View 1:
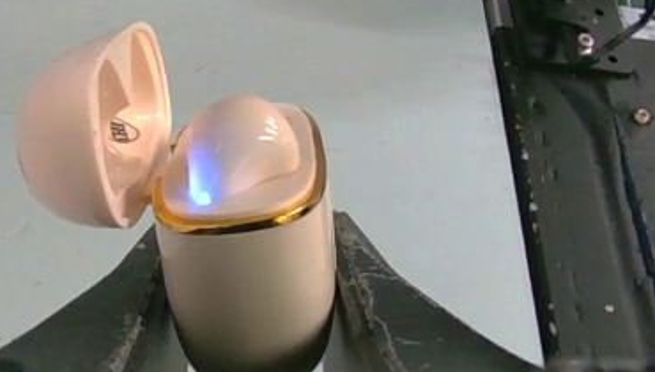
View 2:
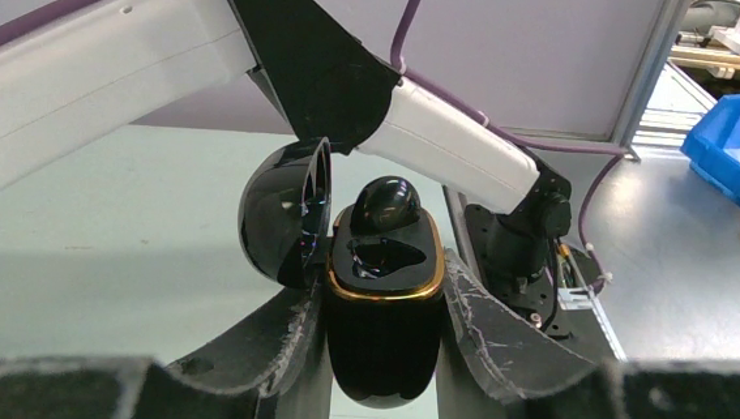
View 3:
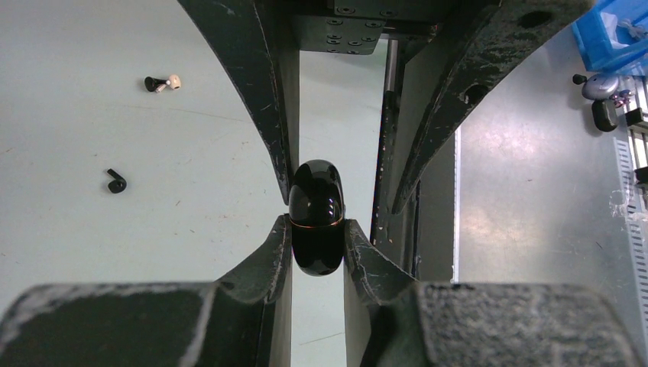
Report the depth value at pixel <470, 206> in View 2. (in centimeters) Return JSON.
{"result_cm": 66}
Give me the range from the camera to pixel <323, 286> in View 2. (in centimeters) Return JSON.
{"result_cm": 11}
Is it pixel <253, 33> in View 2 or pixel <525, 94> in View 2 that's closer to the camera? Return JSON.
{"result": "pixel <253, 33> in View 2"}
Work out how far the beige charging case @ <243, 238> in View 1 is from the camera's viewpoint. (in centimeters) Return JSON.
{"result_cm": 9}
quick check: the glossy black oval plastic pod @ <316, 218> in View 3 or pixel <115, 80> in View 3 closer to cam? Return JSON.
{"result": "glossy black oval plastic pod @ <316, 218> in View 3"}
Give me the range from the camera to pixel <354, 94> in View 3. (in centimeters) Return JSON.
{"result_cm": 49}
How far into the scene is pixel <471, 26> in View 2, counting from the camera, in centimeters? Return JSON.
{"result_cm": 75}
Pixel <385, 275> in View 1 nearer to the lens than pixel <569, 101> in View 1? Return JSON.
{"result": true}
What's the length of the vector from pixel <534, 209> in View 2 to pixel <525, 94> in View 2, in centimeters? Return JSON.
{"result_cm": 38}
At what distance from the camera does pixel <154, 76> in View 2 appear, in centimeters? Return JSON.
{"result_cm": 27}
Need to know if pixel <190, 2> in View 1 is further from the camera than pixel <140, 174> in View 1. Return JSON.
{"result": true}
